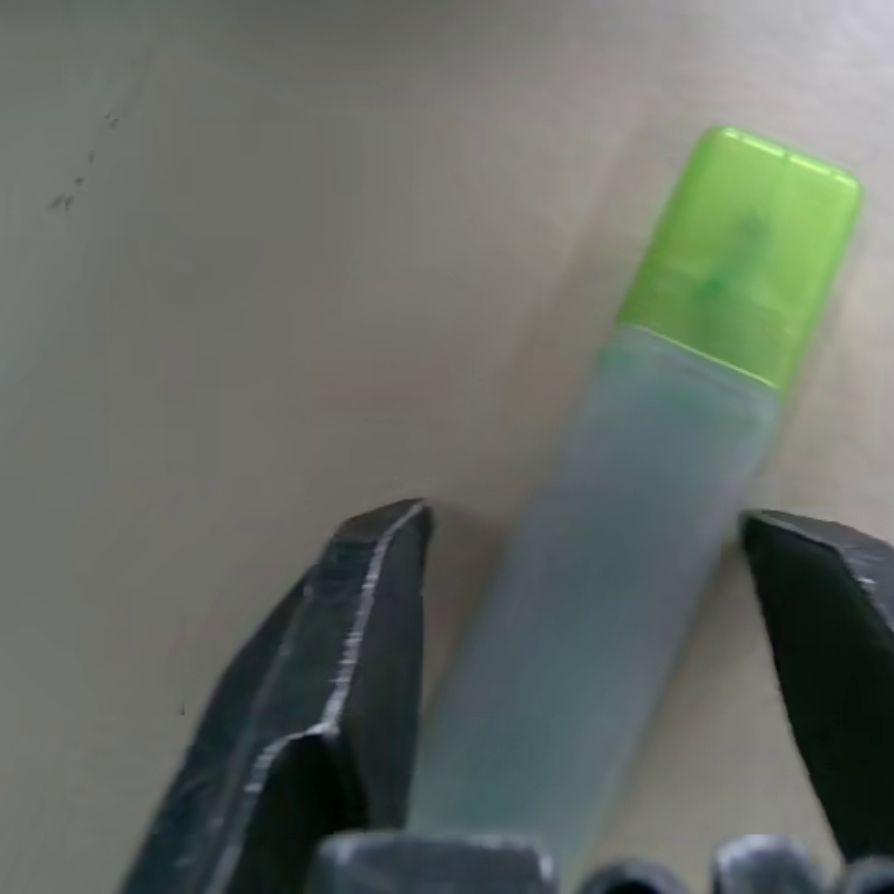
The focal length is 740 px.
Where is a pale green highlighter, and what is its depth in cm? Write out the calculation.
Pixel: (544, 703)
Opposite edges: (553, 467), (720, 541)
Size in pixels = √((720 − 553)² + (541 − 467)²) = 183 px
Actual size ≈ 2.4 cm
Distance from the camera = focal length × actual size ÷ size in pixels = 740 × 2.4 ÷ 183 = 9.7 cm
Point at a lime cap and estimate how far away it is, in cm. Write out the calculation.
Pixel: (755, 228)
Opposite edges: (662, 217), (828, 288)
Size in pixels = √((828 − 662)² + (288 − 217)²) = 181 px
Actual size ≈ 2.4 cm
Distance from the camera = focal length × actual size ÷ size in pixels = 740 × 2.4 ÷ 181 = 9.8 cm
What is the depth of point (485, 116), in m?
0.112
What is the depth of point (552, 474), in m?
0.097
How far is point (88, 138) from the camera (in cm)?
11.9
